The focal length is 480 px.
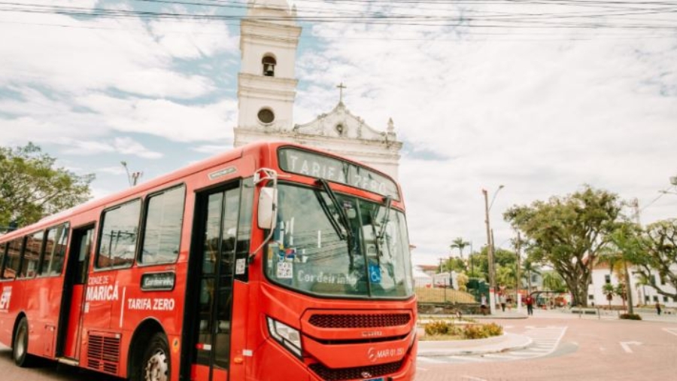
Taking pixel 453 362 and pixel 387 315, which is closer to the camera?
pixel 387 315

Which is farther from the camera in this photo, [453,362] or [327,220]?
[453,362]

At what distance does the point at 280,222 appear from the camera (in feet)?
15.9

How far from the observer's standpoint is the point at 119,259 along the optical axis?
7.11 metres

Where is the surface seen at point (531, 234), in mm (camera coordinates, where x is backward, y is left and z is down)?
(-45188, -18160, 4142)

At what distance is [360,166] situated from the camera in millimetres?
6008

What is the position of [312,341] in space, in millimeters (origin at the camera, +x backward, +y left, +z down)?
(-4559, 246, 1432)

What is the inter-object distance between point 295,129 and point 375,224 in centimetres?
3611

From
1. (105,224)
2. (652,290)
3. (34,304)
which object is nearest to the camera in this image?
(105,224)

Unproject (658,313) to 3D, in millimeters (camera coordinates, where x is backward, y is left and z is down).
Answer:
(-41656, -27771, 10671)

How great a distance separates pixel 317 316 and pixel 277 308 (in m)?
0.40

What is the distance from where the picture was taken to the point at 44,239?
9742 millimetres

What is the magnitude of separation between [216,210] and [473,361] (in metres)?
8.65

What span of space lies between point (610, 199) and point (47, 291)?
147 feet

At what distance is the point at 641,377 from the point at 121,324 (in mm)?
9500

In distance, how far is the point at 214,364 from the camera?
5.04 metres

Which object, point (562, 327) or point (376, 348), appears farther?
point (562, 327)

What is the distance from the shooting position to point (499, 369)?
34.1 ft

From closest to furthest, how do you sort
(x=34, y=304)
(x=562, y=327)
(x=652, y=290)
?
1. (x=34, y=304)
2. (x=562, y=327)
3. (x=652, y=290)

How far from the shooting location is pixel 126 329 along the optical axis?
644 cm

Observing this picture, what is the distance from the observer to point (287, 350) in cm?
446

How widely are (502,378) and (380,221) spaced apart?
5.28 m

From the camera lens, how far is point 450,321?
714 inches
